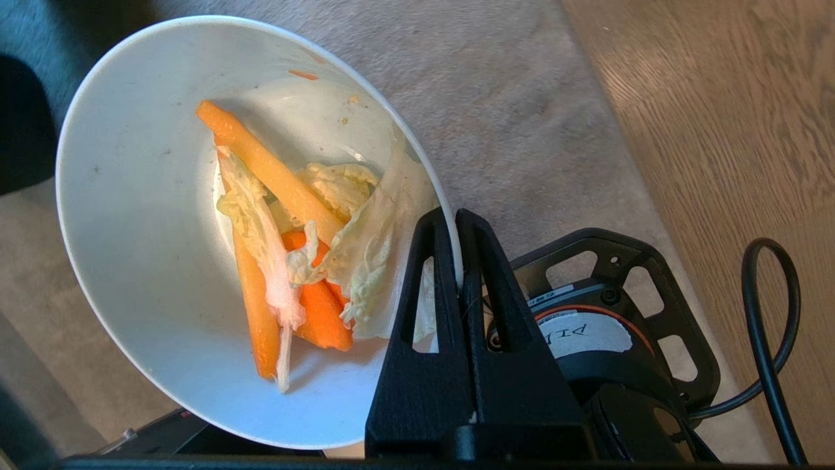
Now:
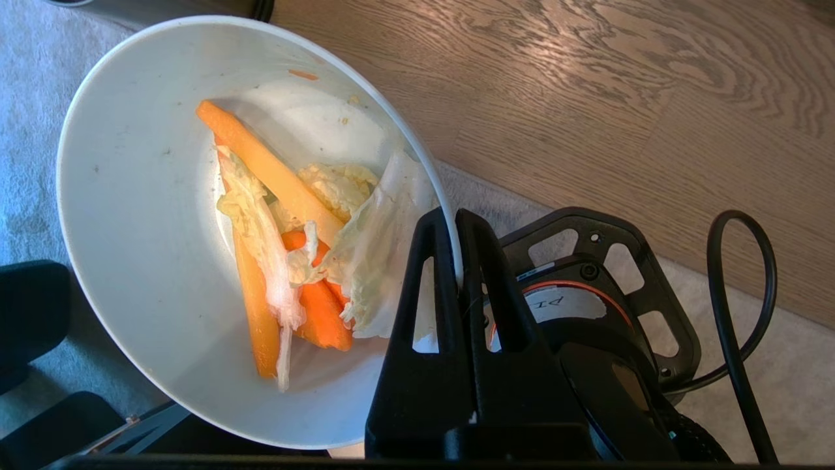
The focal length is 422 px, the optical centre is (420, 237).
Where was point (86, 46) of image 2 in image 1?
out of view
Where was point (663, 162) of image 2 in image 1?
[646, 42]
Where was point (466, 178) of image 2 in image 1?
[437, 65]
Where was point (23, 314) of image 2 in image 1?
out of view
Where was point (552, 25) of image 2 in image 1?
out of view
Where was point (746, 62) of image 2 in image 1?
out of view
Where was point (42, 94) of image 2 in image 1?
out of view
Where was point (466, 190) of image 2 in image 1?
[436, 79]
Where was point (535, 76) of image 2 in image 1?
out of view
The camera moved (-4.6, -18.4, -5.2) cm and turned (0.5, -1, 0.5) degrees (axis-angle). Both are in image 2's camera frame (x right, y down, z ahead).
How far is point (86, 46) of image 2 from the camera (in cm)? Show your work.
Same point in image 1: out of view, so can't triangulate
Estimated depth ≈ 84.2 cm
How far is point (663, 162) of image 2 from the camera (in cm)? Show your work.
Same point in image 1: (646, 42)
Lens distortion: small
Without the rotation = (646, 42) rotated by (-0.5, 1, -0.5) degrees = (653, 43)
Parallax in y = 43 - 162 = -119 px
Pixels from centre = 43 - 237 = -194 px
Depth = (focal length · move down - pixels from centre · move ahead) / parallax = (422 · (-18.4) - (-194) · (-5.2)) / (-119) = (-7764.8 - 1008.8) / (-119) = -8773.6 / (-119) = 73.7 cm
